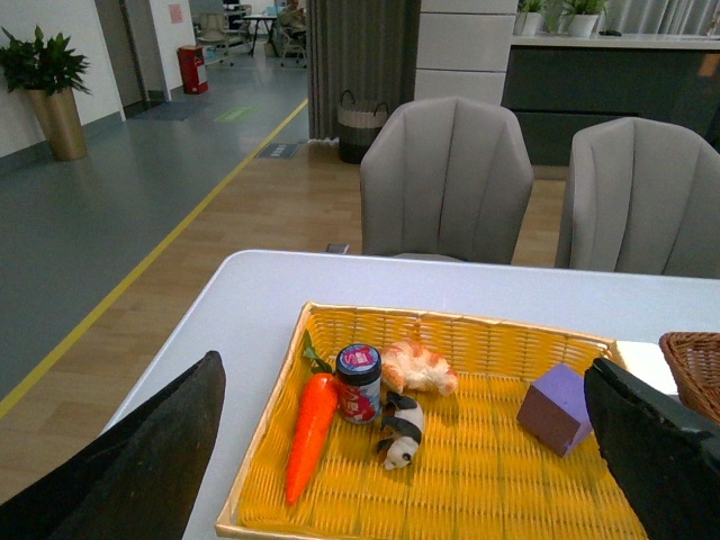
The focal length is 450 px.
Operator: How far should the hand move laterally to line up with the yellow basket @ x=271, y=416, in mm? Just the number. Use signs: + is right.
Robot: -92
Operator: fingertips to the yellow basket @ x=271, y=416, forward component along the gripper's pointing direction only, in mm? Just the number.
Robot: 224
